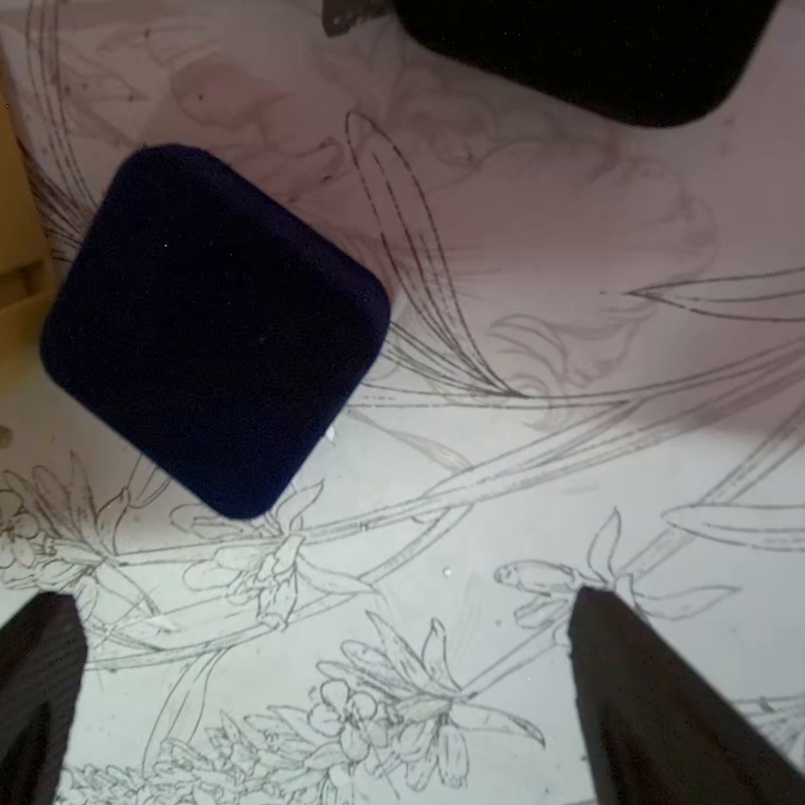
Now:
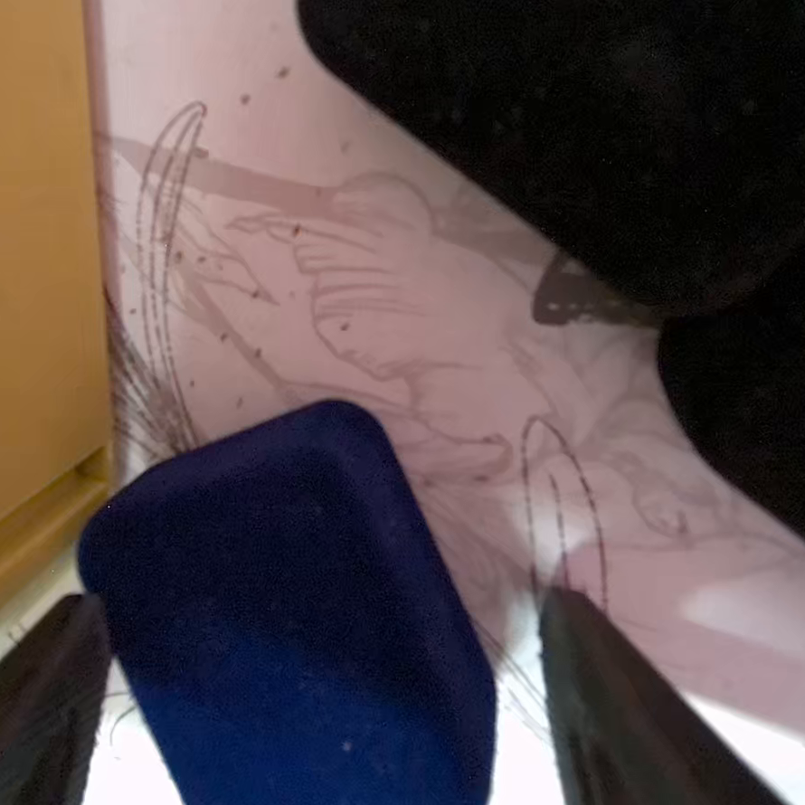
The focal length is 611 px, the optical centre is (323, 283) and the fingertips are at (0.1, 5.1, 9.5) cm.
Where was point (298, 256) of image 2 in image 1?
[153, 54]
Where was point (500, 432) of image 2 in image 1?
[330, 135]
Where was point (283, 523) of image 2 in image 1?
[172, 220]
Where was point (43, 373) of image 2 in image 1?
out of view
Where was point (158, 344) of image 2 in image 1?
[69, 170]
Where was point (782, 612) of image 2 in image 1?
[553, 191]
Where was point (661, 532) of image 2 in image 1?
[457, 165]
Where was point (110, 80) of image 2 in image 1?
out of view
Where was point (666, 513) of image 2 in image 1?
[456, 150]
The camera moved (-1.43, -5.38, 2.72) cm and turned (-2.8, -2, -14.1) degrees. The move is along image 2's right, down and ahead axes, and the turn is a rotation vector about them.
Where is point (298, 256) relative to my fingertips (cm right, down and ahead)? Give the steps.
Match in image 1: (153, 54)
Lens distortion: small
Without the rotation = (153, 54) rotated by (2.8, 2, 14.1) degrees = (237, -11)
Disparity in y = -11 - 256 = -267 px
Pixels from centre = -11 - 283 = -294 px
Depth = (focal length * move down - pixels from centre * move ahead) / disparity = (611 * (-5.38) - (-294) * 2.72) / (-267) = (-3287.18 - (-799.68)) / (-267) = -2487.5 / (-267) = 9.3 cm
Right of the camera = (x - centre x) * depth / focal length = (298 - 323) * 9.3 / 611 = -0.4 cm
Down from the camera = (y - centre y) * depth / focal length = (256 - 283) * 9.3 / 611 = -0.4 cm
From the fingertips = (right, down, depth) - fingertips = (-0.4, -0.4, 9.3) - (0.1, 5.1, 9.5) = (-0.5, -5.5, -0.2) cm
If I closed now, would that point be between the fingertips? no
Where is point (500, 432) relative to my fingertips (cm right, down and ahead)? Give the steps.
Match in image 1: (330, 135)
Lens distortion: small
Without the rotation = (330, 135) rotated by (2.8, 2, 14.1) degrees = (391, 112)
Disparity in y = 112 - 432 = -320 px
Pixels from centre = 112 - 283 = -171 px
Depth = (focal length * move down - pixels from centre * move ahead) / disparity = (611 * (-5.38) - (-171) * 2.72) / (-320) = (-3287.18 - (-465.12)) / (-320) = -2822.06 / (-320) = 8.8 cm
Right of the camera ~ 2.6 cm
Down from the camera ~ 2.0 cm
From the fingertips = (right, down, depth) - fingertips = (2.6, 2.0, 8.8) - (0.1, 5.1, 9.5) = (2.5, -3.1, -0.7) cm
If I closed now, would that point be between the fingertips? no
